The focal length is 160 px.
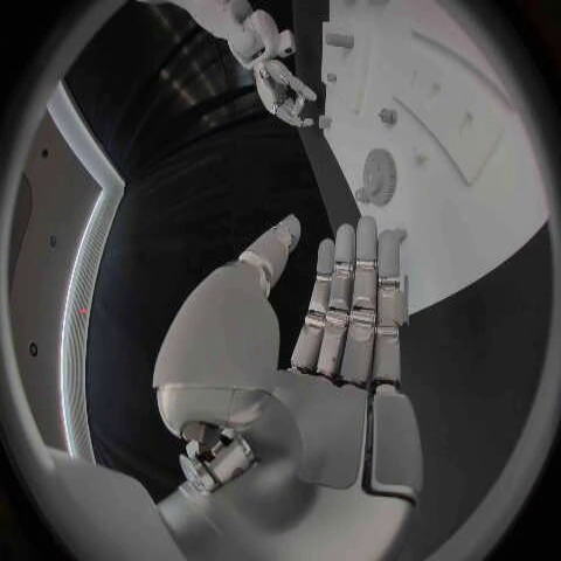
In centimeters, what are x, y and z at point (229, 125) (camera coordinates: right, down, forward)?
(-53.3, -122.1, 123.9)

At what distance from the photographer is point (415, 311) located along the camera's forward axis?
0.16 meters

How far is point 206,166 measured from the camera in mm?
1019

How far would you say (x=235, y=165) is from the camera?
38.99 inches

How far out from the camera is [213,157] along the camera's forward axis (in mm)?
1061

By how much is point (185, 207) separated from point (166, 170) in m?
0.63

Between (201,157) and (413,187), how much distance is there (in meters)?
1.47

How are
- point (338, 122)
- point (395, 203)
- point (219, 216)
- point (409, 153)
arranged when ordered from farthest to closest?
1. point (219, 216)
2. point (338, 122)
3. point (395, 203)
4. point (409, 153)

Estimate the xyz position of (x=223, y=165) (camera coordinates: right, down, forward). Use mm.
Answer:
(-437, -672, 1003)

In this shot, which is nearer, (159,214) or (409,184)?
(409,184)

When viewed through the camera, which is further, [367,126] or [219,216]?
[219,216]

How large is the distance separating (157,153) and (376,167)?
186.4cm

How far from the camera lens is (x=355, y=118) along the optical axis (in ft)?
0.62

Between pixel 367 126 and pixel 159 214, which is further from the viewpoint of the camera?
pixel 159 214

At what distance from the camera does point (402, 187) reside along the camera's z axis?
0.466 ft

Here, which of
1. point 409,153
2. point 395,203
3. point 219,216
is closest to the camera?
point 409,153

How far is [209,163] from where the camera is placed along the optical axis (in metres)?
1.03

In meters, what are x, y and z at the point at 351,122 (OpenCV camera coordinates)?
(0.114, -0.215, 0.206)

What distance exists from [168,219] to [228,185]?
1.415 feet

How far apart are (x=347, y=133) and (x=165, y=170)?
5.149ft

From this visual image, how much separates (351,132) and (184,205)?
1.03 m

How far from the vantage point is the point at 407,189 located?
13.6 cm

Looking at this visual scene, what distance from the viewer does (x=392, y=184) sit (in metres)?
0.15
